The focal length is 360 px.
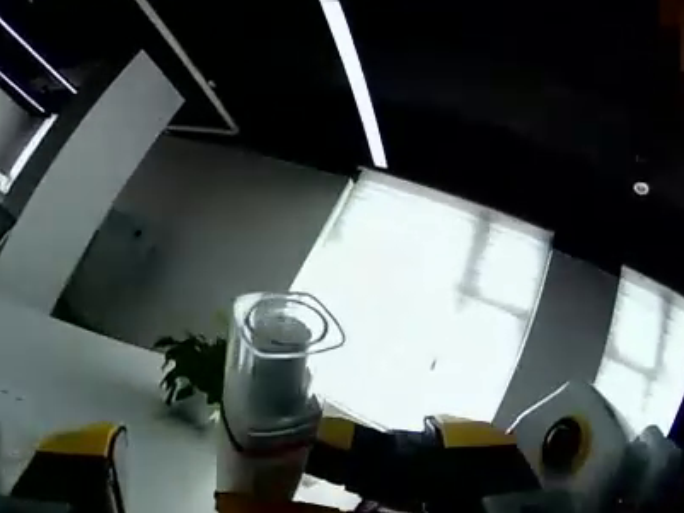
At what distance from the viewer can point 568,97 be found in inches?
64.41

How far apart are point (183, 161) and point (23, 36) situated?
3182 mm

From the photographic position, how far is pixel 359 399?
2.389 m

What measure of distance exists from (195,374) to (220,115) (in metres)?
3.068

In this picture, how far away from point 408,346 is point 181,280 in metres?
1.969

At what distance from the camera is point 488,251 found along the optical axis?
2.602 metres

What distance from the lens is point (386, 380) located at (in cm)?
240.2

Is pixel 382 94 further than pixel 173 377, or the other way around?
pixel 382 94

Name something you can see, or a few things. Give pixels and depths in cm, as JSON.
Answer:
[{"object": "potted plant", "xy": [186, 368], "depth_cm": 99.2}]

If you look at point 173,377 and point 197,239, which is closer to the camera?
point 173,377

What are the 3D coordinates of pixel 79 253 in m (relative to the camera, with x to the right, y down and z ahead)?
(-2.240, -0.032, 2.500)

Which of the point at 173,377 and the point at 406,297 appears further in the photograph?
the point at 406,297

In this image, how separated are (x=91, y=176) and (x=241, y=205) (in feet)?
4.510

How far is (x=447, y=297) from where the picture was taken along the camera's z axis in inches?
100.05

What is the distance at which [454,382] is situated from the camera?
2292mm

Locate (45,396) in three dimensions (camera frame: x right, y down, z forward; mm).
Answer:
(-625, 312, 536)

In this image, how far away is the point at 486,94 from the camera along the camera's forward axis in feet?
6.425

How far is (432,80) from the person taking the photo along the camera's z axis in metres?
2.068
